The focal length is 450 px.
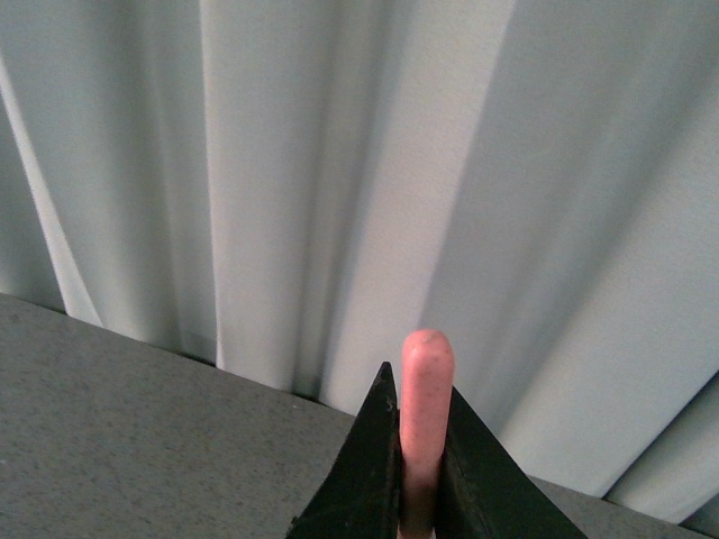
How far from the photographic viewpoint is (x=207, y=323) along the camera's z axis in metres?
0.523

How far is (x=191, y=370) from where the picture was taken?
0.483 meters

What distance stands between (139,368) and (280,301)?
7.37 inches

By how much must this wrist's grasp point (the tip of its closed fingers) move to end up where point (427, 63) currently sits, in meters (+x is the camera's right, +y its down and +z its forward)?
(0.031, -0.146, 0.159)

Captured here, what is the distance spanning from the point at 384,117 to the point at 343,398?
29.6 centimetres

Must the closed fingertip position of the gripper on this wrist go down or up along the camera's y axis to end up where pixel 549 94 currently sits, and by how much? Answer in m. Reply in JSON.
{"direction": "up", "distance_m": 0.125}

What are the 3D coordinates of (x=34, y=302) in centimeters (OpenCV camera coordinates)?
(-39.5, 3.3, 53.6)

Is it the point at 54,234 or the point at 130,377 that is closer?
the point at 54,234

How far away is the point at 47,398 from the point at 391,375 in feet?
1.535

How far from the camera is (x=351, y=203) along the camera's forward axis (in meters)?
0.372

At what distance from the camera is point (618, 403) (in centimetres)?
36.9

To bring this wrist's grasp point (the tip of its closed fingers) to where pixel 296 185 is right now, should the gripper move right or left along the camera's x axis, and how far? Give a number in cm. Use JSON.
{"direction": "left", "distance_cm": 5.7}

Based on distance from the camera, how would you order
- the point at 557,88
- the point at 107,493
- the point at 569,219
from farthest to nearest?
the point at 107,493
the point at 569,219
the point at 557,88

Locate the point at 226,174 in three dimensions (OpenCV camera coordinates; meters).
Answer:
(-0.098, -0.073, 0.326)

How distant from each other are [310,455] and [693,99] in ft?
1.331

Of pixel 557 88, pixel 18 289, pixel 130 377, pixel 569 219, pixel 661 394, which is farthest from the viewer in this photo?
pixel 18 289

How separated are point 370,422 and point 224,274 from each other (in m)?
0.343

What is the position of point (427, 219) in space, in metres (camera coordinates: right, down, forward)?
(0.046, -0.038, 0.304)

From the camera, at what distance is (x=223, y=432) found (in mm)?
432

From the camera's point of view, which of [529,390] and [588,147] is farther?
[529,390]

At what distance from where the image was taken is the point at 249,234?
0.360 metres

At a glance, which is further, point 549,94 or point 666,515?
point 666,515

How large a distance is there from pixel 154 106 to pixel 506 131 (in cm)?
29.9

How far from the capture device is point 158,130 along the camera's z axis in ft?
1.314

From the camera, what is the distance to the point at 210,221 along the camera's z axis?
0.362m

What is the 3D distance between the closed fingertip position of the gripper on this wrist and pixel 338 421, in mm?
388

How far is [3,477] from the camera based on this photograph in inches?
14.53
